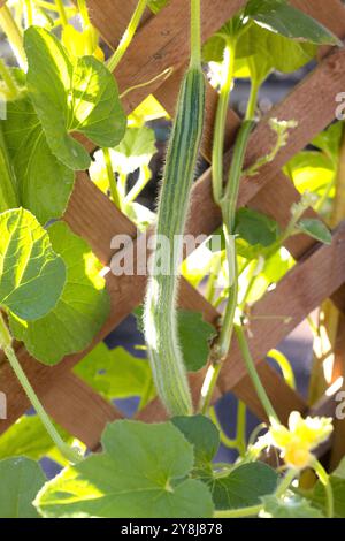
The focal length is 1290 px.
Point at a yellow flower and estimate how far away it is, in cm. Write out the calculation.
Position in the image: (299, 437)
Opposite edges: (278, 448), (331, 419)
Apparent span = √((331 - 278)² + (448 - 419)²) = 60 px
Real span ≈ 3.9 cm
Depth = focal length · real span / apparent span = 1290 · 3.9 / 60 = 83.8 cm
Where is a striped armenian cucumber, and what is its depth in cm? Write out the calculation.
Position in the image: (171, 249)
Opposite edges: (168, 411), (192, 66)
Apparent span = √((192 - 168)² + (411 - 66)²) = 346 px
Real span ≈ 27.5 cm
Depth = focal length · real span / apparent span = 1290 · 27.5 / 346 = 102.5 cm
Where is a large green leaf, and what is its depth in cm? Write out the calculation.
Position in the image: (131, 478)
Opposite edges: (39, 494), (191, 469)
Apparent span = √((191 - 39)² + (494 - 469)²) = 154 px
Real span ≈ 10.3 cm
Depth = focal length · real span / apparent span = 1290 · 10.3 / 154 = 86.3 cm
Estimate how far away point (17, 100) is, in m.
1.07
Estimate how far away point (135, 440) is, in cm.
88.0
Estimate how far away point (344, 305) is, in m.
1.42
